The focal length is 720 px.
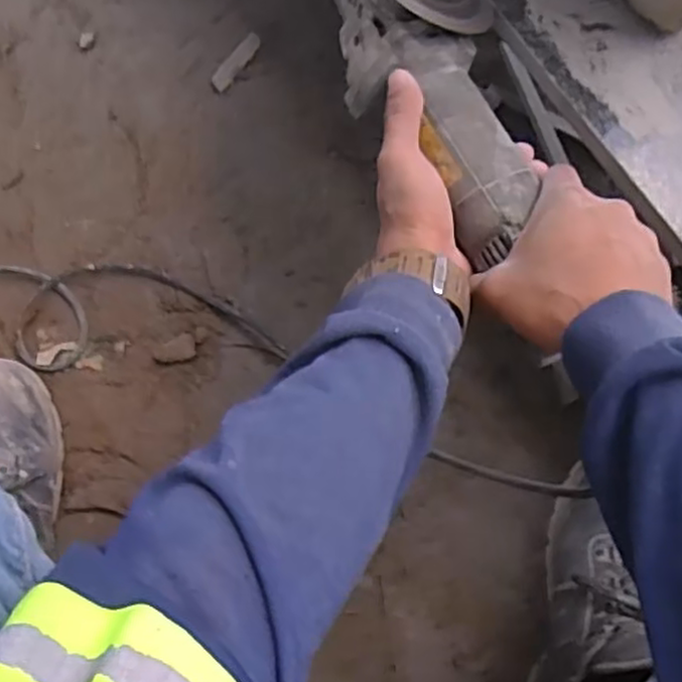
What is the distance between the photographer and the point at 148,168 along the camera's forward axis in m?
0.690

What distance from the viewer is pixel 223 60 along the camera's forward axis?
0.712 m

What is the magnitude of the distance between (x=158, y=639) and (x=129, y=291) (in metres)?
0.495

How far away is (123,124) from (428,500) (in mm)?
461

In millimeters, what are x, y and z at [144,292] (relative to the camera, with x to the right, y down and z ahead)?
(-186, -46, 678)

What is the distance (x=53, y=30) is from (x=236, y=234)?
0.941 ft

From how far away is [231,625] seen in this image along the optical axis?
0.836ft

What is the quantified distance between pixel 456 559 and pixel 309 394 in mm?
372

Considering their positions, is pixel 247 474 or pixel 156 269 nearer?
pixel 247 474

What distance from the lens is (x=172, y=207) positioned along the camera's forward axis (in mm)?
687

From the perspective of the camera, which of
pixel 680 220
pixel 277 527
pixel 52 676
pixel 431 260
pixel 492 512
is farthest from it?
pixel 492 512

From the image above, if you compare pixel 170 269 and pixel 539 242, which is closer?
pixel 539 242

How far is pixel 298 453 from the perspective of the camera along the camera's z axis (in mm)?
297

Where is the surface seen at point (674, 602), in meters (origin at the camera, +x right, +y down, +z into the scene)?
(0.123, 0.097, 0.268)

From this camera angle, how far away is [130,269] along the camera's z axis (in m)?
0.680

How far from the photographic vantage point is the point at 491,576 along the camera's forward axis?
2.055 feet

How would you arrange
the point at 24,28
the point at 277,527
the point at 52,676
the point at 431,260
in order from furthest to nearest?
the point at 24,28 > the point at 431,260 > the point at 277,527 > the point at 52,676

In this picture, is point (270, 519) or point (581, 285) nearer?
point (270, 519)

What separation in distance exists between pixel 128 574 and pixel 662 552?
0.199 m

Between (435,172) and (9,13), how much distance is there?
1.812 ft

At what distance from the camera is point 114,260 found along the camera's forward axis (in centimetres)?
68.1

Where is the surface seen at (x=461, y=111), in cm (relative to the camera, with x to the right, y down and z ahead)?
(6.9, -13.2, 41.6)

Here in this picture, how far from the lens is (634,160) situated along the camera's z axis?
431 mm
